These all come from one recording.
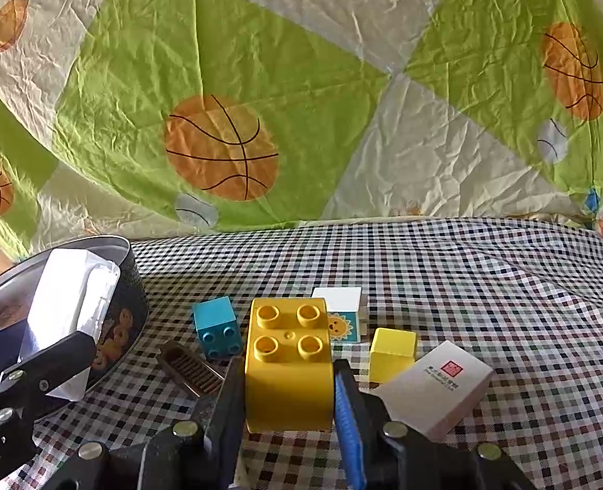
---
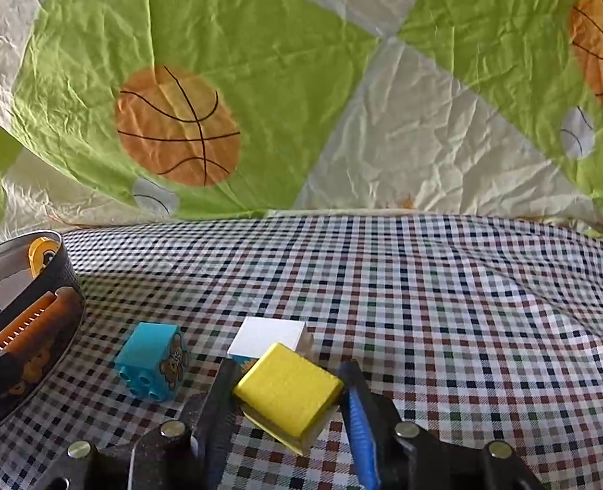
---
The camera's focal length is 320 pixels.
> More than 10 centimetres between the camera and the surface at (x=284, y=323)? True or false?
true
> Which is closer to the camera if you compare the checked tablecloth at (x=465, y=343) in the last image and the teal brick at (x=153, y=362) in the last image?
teal brick
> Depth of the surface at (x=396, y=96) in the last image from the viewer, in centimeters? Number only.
30.0
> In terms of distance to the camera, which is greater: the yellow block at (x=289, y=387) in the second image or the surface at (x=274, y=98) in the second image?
surface at (x=274, y=98) in the second image
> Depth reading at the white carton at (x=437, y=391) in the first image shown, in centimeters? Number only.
15.3
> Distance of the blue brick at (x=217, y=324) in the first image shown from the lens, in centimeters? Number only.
22.2
